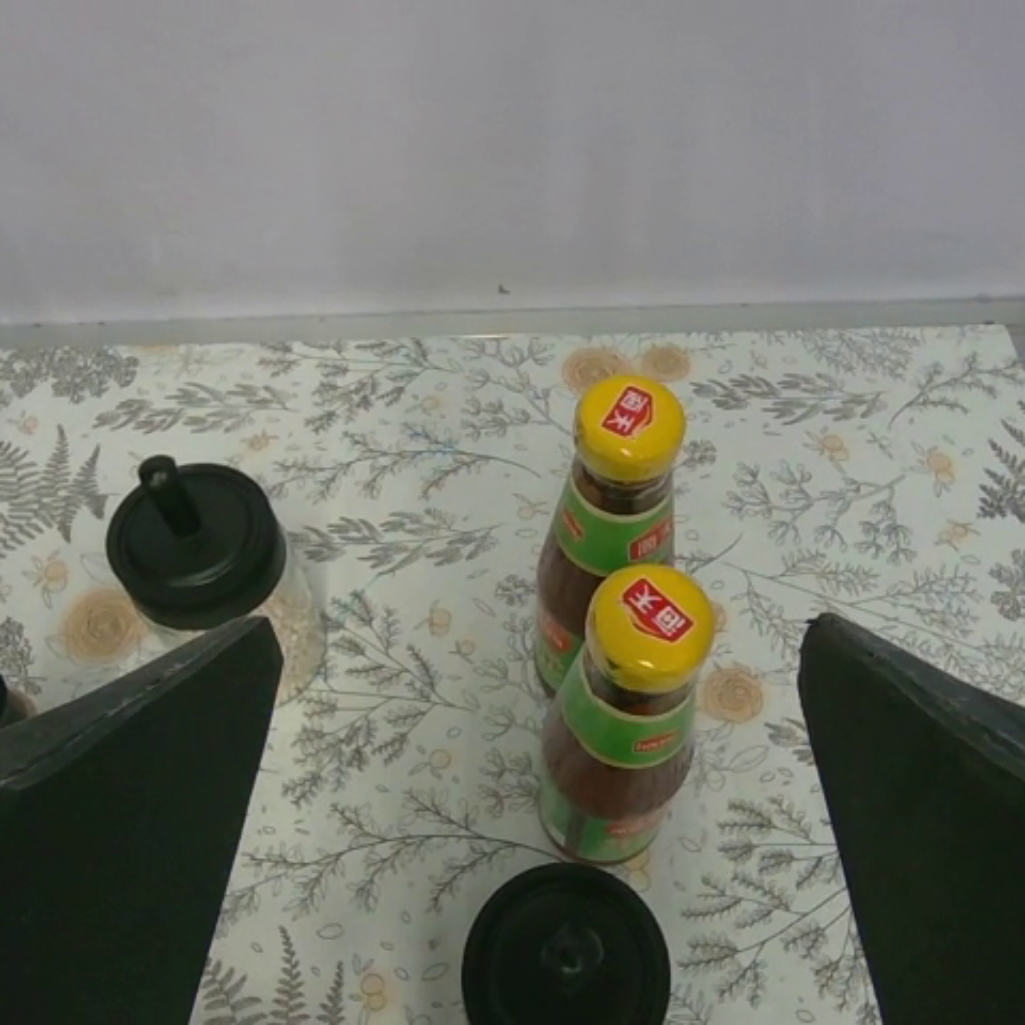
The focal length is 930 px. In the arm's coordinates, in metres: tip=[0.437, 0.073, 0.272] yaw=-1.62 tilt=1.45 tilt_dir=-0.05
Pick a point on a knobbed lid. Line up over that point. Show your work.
Knobbed lid: pixel (564, 962)
Where the gripper would land: (532, 866)
Error right in the image ~ 0.008 m
Error up in the image ~ -0.028 m
Image right, in the arm's axes = (cos(yaw), sin(yaw)) = (cos(-1.62), sin(-1.62)) = (-0.049, -0.999)
Image up, in the arm's axes = (-sin(yaw), cos(yaw)) = (0.999, -0.049)
Move = error right * image right + error up * image up = 0.008 * (-0.049, -0.999) + (-0.028) * (0.999, -0.049) = (-0.028, -0.007) m
New position = tip + move = (0.437, 0.073) + (-0.028, -0.007) = (0.409, 0.066) m
Length of the move = sqrt((-0.028)**2 + (-0.007)**2) = 0.029 m
Lined up to begin with (within 0.02 m)? 0.029 >= 0.02, so no
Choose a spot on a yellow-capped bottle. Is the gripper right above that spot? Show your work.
Yellow-capped bottle: pixel (613, 513)
Where the gripper would land: (532, 866)
Error right in the image ~ 0.025 m
Error up in the image ~ 0.097 m
Image right, in the arm's axes = (cos(yaw), sin(yaw)) = (cos(-1.62), sin(-1.62)) = (-0.049, -0.999)
Image up, in the arm's axes = (-sin(yaw), cos(yaw)) = (0.999, -0.049)
Move = error right * image right + error up * image up = 0.025 * (-0.049, -0.999) + 0.097 * (0.999, -0.049) = (0.096, -0.030) m
New position = tip + move = (0.437, 0.073) + (0.096, -0.030) = (0.533, 0.043) m
Length of the move = sqrt(0.096**2 + (-0.030)**2) = 0.101 m
Lined up (within 0.02 m)? 0.101 >= 0.02, so no
